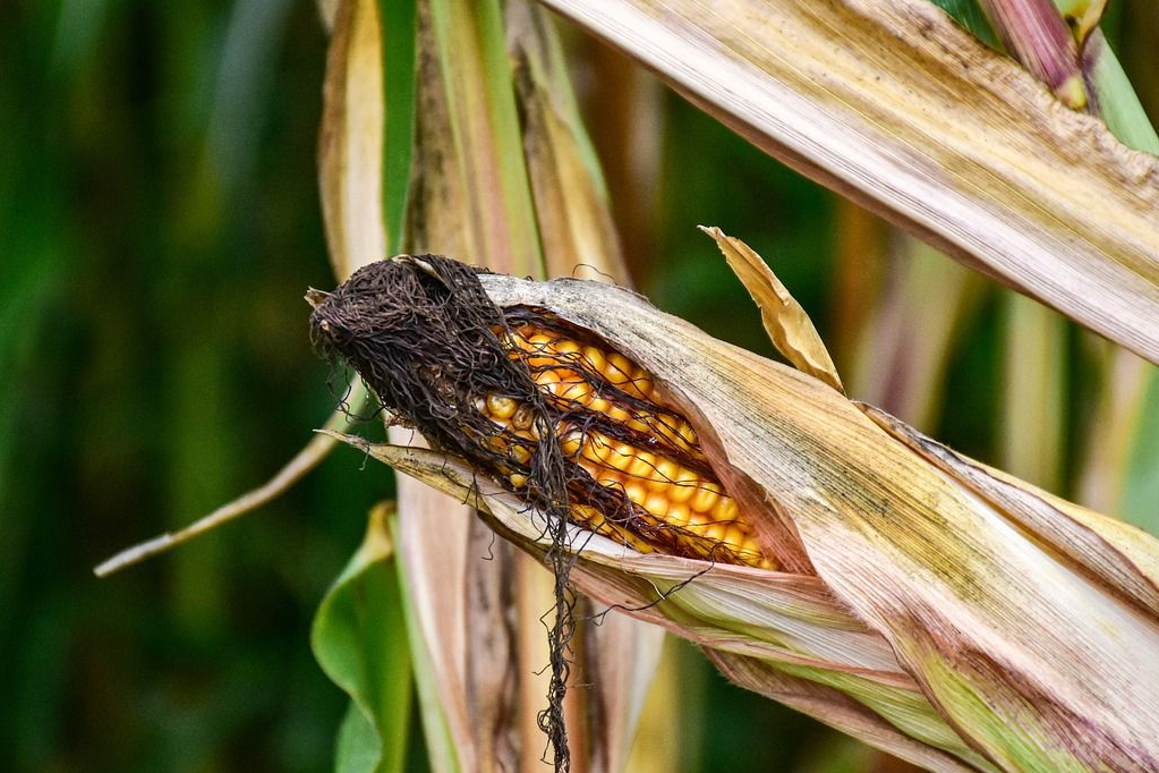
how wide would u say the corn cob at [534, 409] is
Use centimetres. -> Approx. 3.9 cm
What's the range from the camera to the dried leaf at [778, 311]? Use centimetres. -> Approx. 40.3 cm
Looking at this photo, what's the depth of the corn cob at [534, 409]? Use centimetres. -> Approx. 38.3 cm
